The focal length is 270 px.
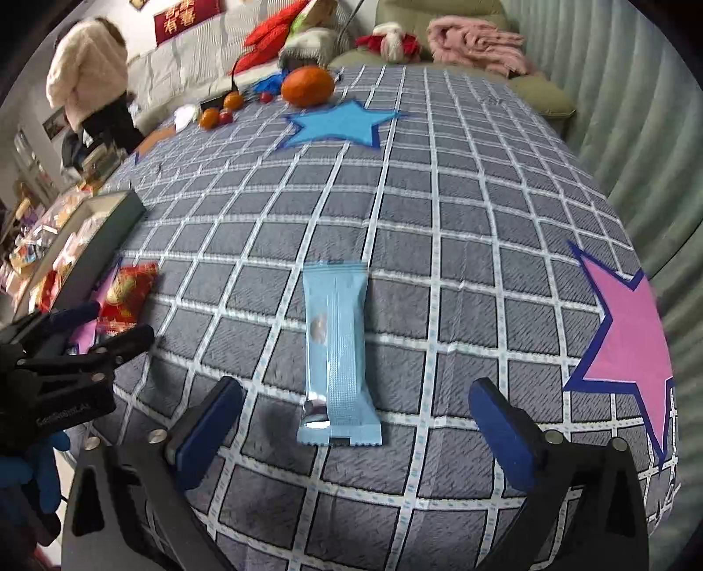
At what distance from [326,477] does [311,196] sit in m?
0.186

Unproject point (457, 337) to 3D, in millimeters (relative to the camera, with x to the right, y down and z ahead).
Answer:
(53, 20, 133)

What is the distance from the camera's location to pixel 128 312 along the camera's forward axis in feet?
0.462

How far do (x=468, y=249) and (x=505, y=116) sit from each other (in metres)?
0.292

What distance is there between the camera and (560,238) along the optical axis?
161 millimetres

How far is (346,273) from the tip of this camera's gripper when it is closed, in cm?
5.5

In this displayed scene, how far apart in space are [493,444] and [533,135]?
1.192 ft

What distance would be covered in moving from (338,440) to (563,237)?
211 mm

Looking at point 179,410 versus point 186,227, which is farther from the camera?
point 186,227

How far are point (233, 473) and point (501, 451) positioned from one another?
0.116m

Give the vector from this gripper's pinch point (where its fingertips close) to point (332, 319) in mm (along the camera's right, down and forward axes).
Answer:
(-12, -27, 1)

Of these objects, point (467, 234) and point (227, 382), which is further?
point (467, 234)

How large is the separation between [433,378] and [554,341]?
7.8 cm

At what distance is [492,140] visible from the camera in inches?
9.21

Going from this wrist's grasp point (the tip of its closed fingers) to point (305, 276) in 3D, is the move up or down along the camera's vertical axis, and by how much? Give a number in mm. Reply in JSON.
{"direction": "up", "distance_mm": 50}

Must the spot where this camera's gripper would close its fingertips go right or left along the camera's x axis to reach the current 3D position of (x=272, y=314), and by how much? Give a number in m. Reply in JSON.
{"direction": "left", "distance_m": 0.048}

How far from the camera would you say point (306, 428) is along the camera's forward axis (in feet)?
0.363

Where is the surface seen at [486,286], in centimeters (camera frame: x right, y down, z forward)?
(7.8, -0.8, 14.7)

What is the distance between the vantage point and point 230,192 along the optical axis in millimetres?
214

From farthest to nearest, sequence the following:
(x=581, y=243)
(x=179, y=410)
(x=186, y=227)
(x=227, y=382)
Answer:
(x=186, y=227), (x=581, y=243), (x=179, y=410), (x=227, y=382)

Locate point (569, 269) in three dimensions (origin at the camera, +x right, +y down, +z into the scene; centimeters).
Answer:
(15.2, -2.2, 14.7)

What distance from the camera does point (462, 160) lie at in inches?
8.36

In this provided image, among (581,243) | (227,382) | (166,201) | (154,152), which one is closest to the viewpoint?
(227,382)

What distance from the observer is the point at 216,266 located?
0.172m

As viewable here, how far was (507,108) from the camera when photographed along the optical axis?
0.969ft

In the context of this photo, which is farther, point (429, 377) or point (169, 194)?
point (169, 194)

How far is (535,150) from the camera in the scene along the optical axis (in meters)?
0.226
